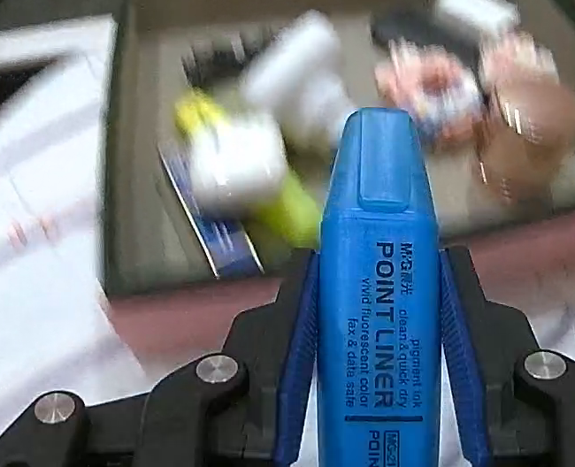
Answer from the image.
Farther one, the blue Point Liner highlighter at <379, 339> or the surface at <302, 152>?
surface at <302, 152>
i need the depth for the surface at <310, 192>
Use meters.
0.269
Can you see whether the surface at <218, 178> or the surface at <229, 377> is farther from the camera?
surface at <218, 178>
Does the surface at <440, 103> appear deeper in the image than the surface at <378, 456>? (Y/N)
Y
